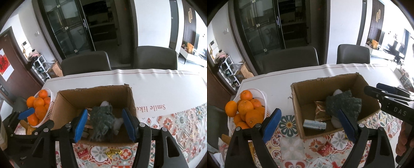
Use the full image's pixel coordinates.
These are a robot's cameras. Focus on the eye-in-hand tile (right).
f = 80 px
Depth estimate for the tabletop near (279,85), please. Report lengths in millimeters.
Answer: The depth is 418 millimeters.
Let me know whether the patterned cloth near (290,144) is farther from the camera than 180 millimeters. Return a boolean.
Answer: true
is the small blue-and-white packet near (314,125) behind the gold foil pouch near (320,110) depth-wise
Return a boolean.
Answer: false
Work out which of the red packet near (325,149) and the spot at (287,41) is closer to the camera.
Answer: The red packet near (325,149), by the look of it.
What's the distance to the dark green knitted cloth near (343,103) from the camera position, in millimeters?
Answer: I'd estimate 224 millimeters.
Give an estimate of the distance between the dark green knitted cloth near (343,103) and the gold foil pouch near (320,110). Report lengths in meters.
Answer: Roughly 0.090 meters in a straight line.
